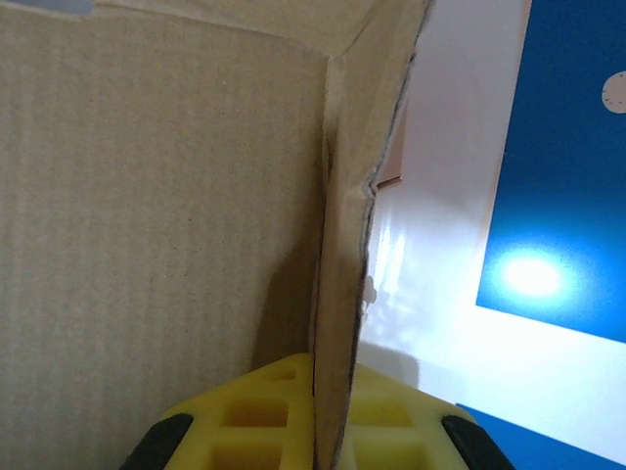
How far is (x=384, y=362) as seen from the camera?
495mm

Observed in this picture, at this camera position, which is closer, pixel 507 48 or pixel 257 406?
pixel 257 406

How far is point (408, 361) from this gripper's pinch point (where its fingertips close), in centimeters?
42.3

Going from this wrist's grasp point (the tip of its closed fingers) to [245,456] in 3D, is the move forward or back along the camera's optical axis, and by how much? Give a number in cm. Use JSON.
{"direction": "back", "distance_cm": 3.4}

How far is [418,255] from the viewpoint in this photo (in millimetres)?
453

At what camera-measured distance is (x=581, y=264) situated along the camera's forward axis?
14.88 inches

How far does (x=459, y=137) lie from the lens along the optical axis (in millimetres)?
411

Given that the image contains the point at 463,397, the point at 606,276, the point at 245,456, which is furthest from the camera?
the point at 463,397

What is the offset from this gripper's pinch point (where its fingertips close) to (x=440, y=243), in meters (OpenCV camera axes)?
(0.147, -0.024, 0.345)

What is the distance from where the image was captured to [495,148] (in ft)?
1.303

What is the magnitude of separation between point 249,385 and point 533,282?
409mm

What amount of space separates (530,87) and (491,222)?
13.8 centimetres

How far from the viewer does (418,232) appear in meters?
0.448

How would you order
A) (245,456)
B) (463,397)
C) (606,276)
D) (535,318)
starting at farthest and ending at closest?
(463,397), (535,318), (606,276), (245,456)

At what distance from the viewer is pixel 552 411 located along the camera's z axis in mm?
411

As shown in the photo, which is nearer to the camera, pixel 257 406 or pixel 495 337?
pixel 257 406

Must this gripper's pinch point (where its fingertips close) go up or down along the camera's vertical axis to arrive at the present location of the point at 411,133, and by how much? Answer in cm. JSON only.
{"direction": "up", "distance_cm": 14.8}

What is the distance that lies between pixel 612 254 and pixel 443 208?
16.3cm

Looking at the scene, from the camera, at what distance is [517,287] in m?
0.408

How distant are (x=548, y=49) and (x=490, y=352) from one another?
31.8 cm

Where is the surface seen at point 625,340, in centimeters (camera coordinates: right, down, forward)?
(30.6, 10.2, 37.0)

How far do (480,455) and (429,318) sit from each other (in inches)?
16.80

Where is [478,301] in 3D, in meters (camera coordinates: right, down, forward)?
(0.188, 0.074, 0.429)

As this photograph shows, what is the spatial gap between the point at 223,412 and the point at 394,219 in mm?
411

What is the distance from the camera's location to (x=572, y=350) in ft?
1.290

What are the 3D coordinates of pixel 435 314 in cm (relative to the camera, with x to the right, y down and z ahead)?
(14.8, 9.4, 45.4)
